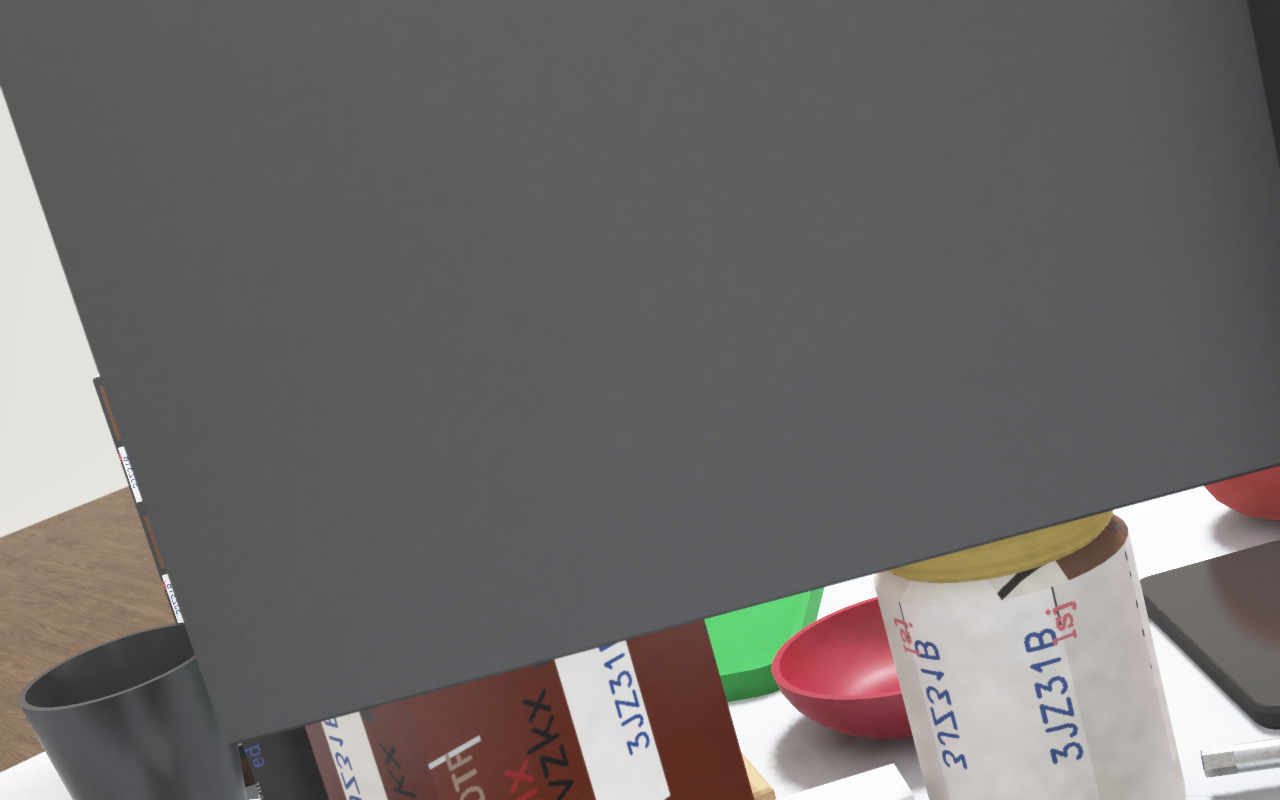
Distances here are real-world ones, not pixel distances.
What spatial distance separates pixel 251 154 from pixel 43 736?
0.407m

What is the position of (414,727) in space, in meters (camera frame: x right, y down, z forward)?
(-0.056, 0.081, 0.468)

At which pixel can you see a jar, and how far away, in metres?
[1033,669], 0.548 metres

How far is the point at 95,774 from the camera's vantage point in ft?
2.406

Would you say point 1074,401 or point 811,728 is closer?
point 1074,401

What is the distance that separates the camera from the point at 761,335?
0.417m

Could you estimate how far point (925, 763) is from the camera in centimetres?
58.6

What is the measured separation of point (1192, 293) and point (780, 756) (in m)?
0.335

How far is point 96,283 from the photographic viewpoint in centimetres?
41.0

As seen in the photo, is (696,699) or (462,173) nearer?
(462,173)

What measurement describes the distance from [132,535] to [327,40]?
14.404 feet

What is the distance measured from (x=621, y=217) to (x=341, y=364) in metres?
0.069

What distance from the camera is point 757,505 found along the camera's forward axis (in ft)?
1.395

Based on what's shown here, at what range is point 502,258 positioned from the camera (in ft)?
1.350

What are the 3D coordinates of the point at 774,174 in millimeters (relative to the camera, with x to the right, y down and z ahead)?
(29, -49, 409)

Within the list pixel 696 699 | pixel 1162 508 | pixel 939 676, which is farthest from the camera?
pixel 1162 508

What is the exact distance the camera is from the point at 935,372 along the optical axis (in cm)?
42.0

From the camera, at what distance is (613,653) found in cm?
50.6
